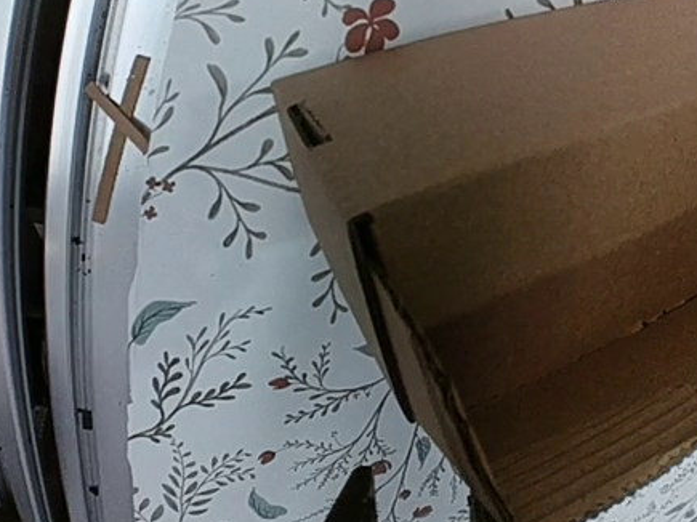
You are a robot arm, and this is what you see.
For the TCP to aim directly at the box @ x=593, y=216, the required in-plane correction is 3.0 cm to the right and 4.6 cm up.
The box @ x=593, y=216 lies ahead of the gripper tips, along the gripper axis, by 2.1 cm.
